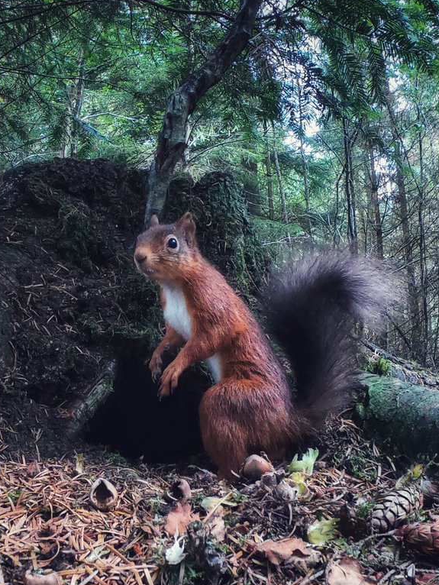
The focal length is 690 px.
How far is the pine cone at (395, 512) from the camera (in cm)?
44.4
